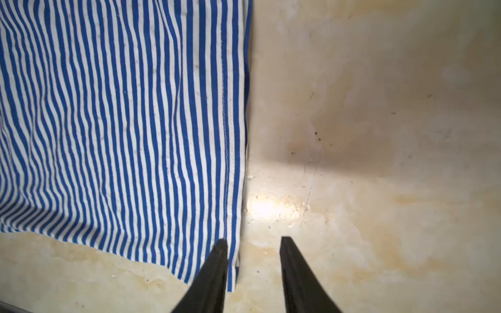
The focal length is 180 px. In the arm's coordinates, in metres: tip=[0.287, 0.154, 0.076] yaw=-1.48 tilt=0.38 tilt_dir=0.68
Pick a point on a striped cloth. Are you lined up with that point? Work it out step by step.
Striped cloth: at (124, 78)
Going straight down, the gripper lands at: (266, 201)
Gap right in the image ≈ -0.128 m
Gap up in the image ≈ 0.101 m
Image right, in the arm's axes = (cos(yaw), sin(yaw)) = (cos(-1.48), sin(-1.48)) = (0.091, -0.996)
Image up, in the arm's axes = (-sin(yaw), cos(yaw)) = (0.996, 0.091)
Move = gap right * image right + gap up * image up = -0.128 * (0.091, -0.996) + 0.101 * (0.996, 0.091) = (0.089, 0.137) m
New position = tip + move = (0.287, 0.154) + (0.089, 0.137) = (0.376, 0.291) m
Length of the move = sqrt(0.089^2 + 0.137^2) = 0.163 m
Lined up (within 0.02 m)? 0.163 >= 0.02, so no
